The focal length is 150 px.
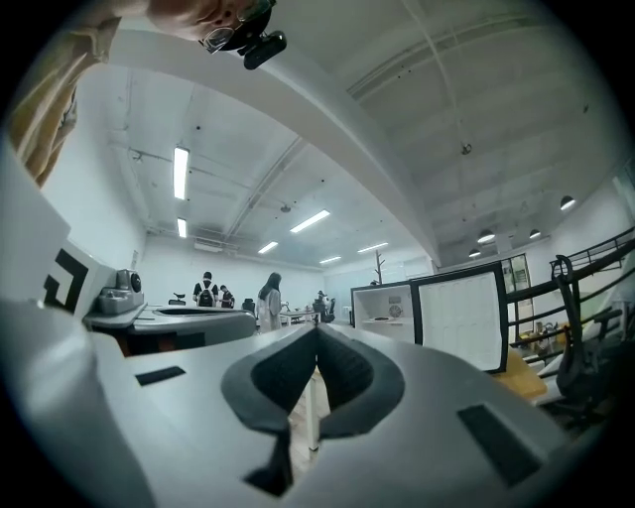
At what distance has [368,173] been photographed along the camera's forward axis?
3.764 feet

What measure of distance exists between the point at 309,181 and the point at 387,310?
284.8 centimetres

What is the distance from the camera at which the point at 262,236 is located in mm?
5115

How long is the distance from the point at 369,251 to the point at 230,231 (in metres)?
5.098

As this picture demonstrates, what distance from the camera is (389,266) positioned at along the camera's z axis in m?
5.276

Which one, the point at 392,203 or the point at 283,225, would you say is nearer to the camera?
the point at 392,203

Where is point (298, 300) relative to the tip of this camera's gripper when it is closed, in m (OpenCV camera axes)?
(-0.773, 1.906, 5.743)

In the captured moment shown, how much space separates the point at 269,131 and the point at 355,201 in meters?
2.581

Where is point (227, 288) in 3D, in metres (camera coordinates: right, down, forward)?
(-3.145, 1.284, 4.719)

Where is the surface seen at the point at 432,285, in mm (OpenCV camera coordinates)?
(492, 145, 544)

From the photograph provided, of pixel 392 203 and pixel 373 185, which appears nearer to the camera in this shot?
pixel 373 185

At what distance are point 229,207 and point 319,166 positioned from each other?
2.396 m

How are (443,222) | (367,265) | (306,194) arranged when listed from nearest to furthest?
(306,194), (443,222), (367,265)

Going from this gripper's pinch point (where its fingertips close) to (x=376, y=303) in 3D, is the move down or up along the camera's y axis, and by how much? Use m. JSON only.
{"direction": "down", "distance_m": 0.308}

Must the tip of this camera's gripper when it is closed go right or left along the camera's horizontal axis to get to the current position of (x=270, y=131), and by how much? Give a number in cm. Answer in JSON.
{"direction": "left", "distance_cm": 66.2}

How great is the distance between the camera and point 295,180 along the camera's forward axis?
2907mm

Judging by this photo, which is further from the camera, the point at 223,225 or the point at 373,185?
the point at 223,225

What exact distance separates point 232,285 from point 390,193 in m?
5.401

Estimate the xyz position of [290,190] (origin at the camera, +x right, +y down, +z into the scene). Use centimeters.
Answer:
(-61.1, -136.1, 319.4)

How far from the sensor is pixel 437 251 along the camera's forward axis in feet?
13.101

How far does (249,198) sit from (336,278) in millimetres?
4571

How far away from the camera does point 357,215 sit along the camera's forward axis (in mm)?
4258

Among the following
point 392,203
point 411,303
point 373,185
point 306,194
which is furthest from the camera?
point 306,194

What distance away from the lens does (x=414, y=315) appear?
1.874ft

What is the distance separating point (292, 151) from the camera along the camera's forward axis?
2.066 m

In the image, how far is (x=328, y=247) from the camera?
6432 mm

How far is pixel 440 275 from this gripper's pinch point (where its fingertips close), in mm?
675
